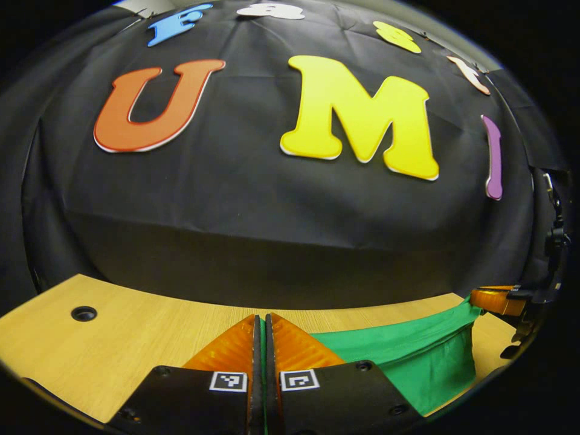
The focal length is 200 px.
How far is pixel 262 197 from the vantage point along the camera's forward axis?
0.263 m

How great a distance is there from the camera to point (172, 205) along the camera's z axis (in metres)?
0.244

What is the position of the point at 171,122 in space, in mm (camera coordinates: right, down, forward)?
(-179, -173, 226)

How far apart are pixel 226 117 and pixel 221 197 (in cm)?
14.0

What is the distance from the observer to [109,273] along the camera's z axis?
241 mm

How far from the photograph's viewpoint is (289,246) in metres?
0.280

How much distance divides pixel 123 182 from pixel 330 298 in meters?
0.422

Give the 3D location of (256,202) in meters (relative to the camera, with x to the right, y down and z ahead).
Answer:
(-0.046, -0.024, 0.262)

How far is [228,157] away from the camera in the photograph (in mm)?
250

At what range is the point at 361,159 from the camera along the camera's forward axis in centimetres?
26.9

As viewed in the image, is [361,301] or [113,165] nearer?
[113,165]

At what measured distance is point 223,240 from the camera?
0.265m

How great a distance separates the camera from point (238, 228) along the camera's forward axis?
0.864 ft

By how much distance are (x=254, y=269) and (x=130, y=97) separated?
436 millimetres

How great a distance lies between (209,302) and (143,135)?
13.52 inches

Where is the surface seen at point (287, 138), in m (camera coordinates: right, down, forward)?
(-0.001, -0.127, 0.252)

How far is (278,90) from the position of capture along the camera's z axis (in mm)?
248

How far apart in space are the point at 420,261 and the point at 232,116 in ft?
1.497

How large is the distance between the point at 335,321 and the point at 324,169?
0.934 feet
